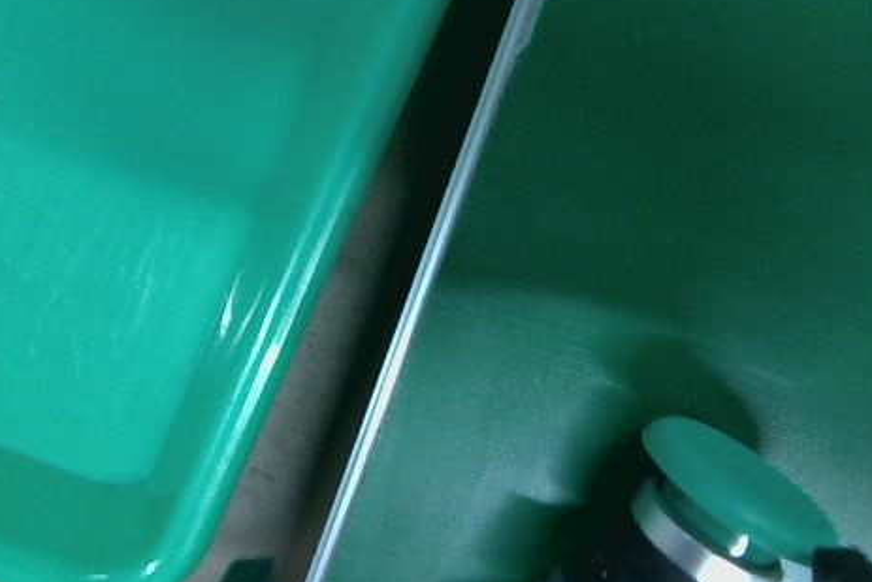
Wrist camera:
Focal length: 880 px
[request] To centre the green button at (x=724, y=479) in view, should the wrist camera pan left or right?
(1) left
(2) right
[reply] (2)
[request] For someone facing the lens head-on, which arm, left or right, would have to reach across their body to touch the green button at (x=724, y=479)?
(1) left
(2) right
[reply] (2)
